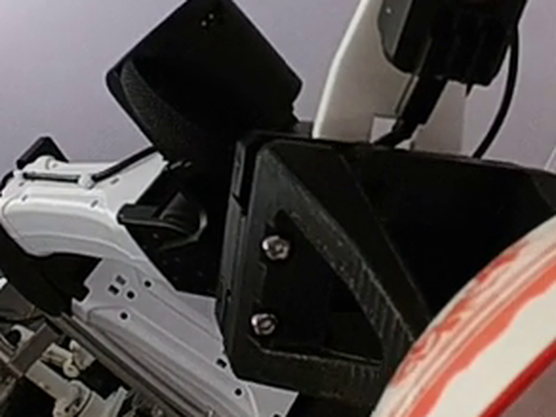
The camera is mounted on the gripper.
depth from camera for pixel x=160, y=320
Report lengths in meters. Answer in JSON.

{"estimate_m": 0.525}

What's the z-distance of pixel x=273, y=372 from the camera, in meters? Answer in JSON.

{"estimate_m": 0.162}

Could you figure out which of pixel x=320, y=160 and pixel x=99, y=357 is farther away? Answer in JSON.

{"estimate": "pixel x=99, y=357"}

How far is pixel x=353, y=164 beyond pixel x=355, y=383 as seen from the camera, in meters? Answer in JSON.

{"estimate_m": 0.043}

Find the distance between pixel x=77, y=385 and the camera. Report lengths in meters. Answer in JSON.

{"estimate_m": 1.406}

